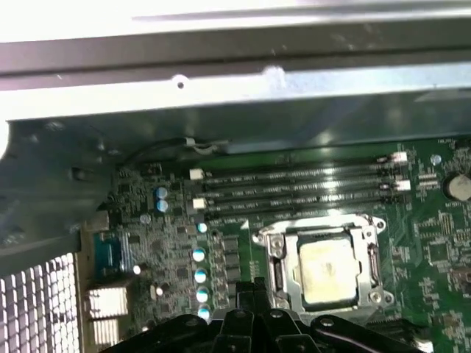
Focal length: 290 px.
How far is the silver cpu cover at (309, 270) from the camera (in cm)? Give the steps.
Real span ~ 8.1 cm
Edge pixels: (269, 275), (378, 263)
Span in the image = sqrt((378 - 269)**2 + (275 - 263)**2) = 110 px
Depth = focal length * real span / span in the image = 290 * 8.1 / 110 = 21.4 cm
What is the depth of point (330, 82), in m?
0.072
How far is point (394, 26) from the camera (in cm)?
7.3
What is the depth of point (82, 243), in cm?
18.3
